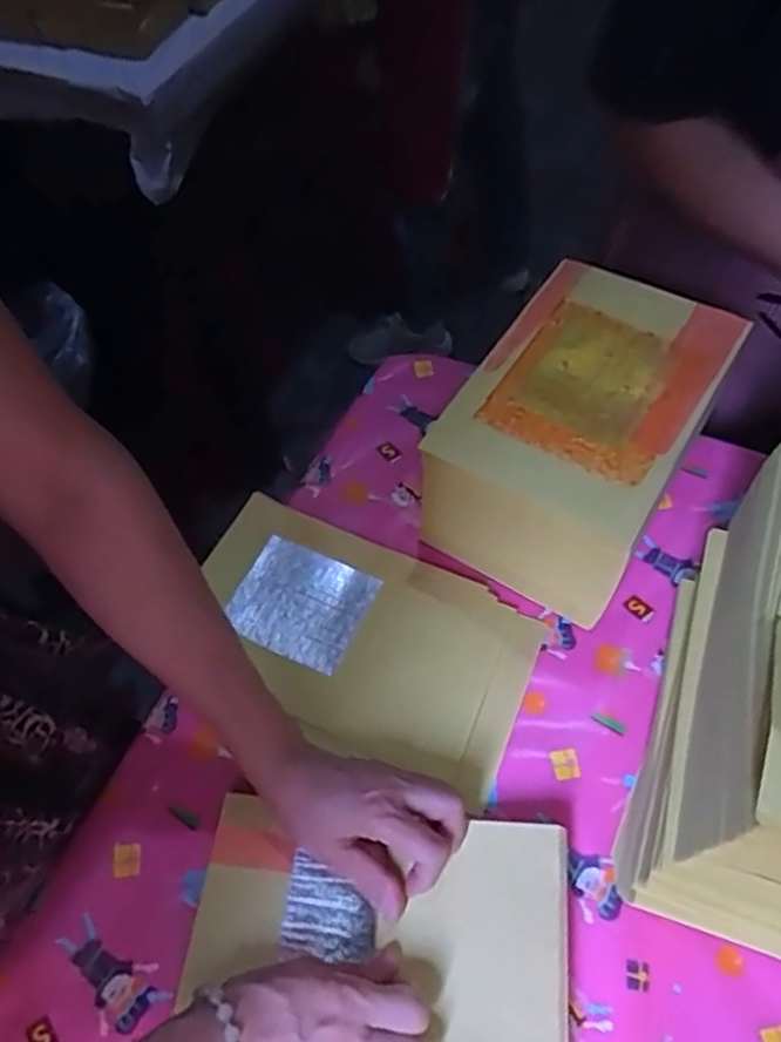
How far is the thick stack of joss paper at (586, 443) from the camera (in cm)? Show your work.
Opposite edges: (643, 284), (488, 578)
Real size: about 26.8 cm
Size in the image = sqrt((643 - 488)^2 + (578 - 284)^2) = 332 px
Focal length: about 770 px
Depth = focal length * real size / size in the image = 770 * 26.8 / 332 = 62.2 cm
